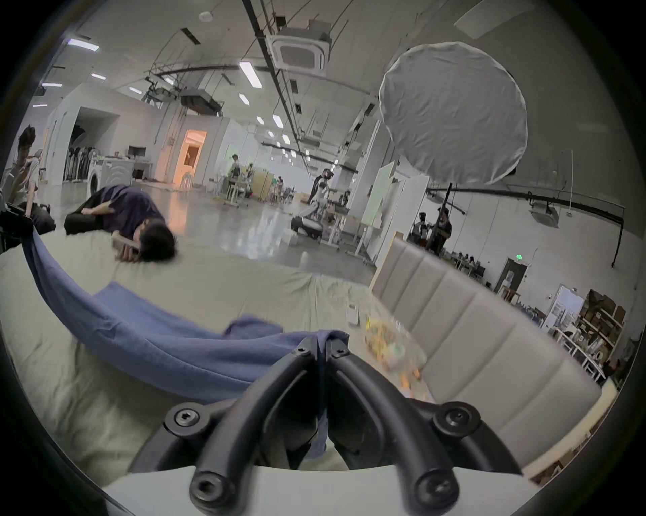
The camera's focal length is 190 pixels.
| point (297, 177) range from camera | 262.9 in |
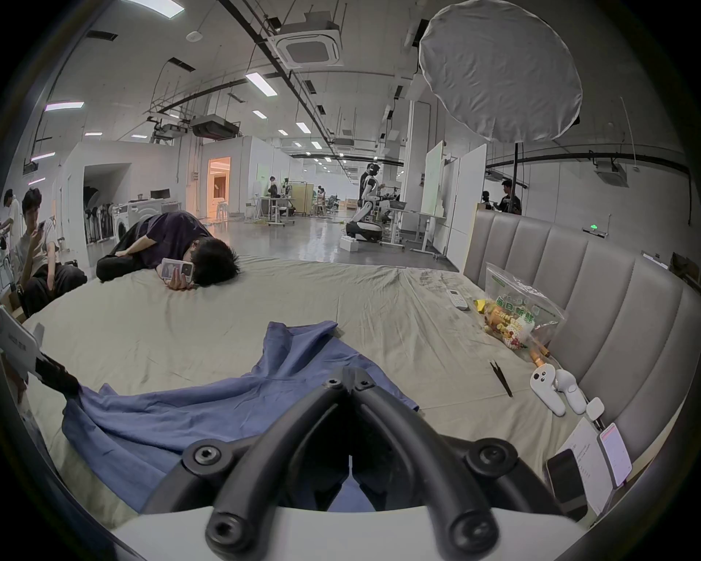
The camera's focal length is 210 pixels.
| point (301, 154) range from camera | 248.6 in |
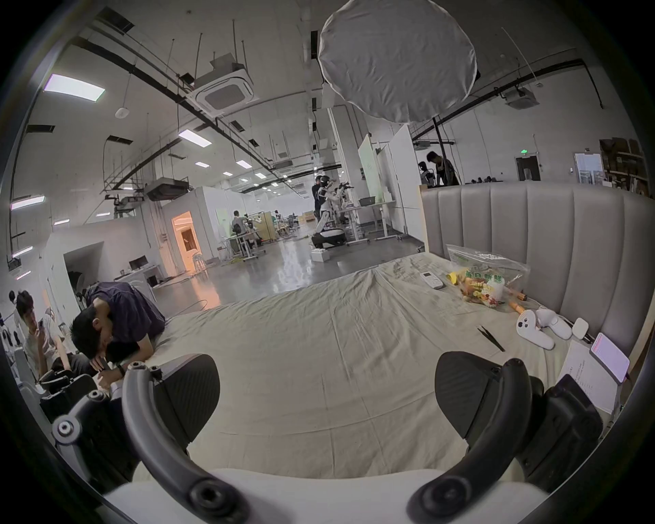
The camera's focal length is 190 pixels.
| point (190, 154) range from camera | 206.6 in |
